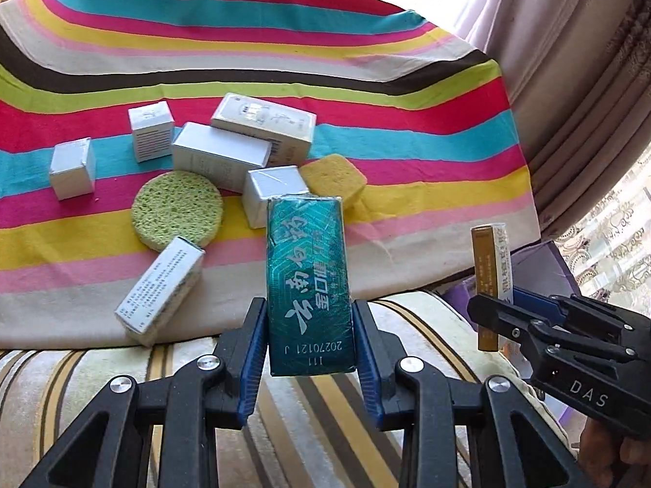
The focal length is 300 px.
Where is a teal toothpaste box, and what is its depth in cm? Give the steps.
Location: (308, 281)
Endpoints: (303, 195), (314, 376)
Apparent size = √((314 - 303)² + (376 - 195)²) = 181 px
Real size ≈ 6.8 cm
Depth = focal length × real size / apparent size = 300 × 6.8 / 181 = 11.3 cm
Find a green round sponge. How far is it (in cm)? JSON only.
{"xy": [177, 211], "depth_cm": 22.6}
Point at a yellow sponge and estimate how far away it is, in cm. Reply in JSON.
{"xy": [334, 179], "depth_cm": 26.8}
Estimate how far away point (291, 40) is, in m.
0.517
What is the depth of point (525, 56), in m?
0.394
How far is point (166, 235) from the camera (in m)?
0.210
